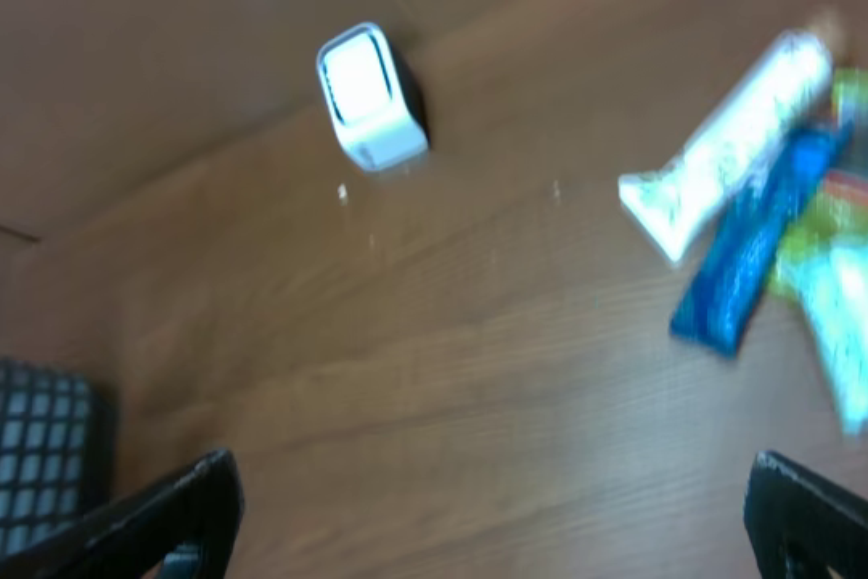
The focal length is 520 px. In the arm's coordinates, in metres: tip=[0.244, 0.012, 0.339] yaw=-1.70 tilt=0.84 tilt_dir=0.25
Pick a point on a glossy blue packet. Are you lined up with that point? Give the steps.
Glossy blue packet: pixel (722, 296)
Going straight down, the gripper lands at: (665, 472)
Gap right in the image ≈ 0.056 m
Gap up in the image ≈ 0.121 m
Image right, in the arm's axes = (cos(yaw), sin(yaw)) = (cos(-1.70), sin(-1.70)) = (-0.129, -0.992)
Image up, in the arm's axes = (-sin(yaw), cos(yaw)) = (0.992, -0.129)
Move = gap right · image right + gap up · image up = 0.056 · (-0.129, -0.992) + 0.121 · (0.992, -0.129) = (0.113, -0.071) m
Goal = tip + move = (0.244, 0.012) + (0.113, -0.071) = (0.357, -0.059) m
Length of the move = √(0.113² + (-0.071)²) = 0.133 m
Lined up (within 0.02 m)? 0.133 ≥ 0.02, so no
